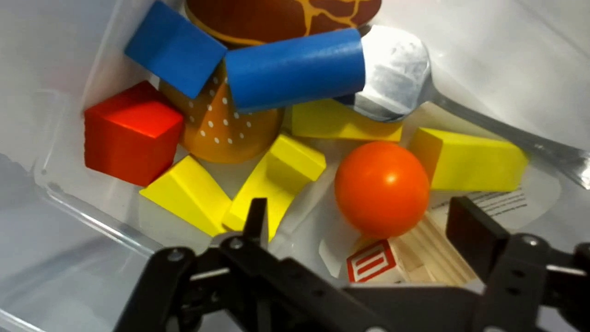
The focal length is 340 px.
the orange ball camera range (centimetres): 16.1
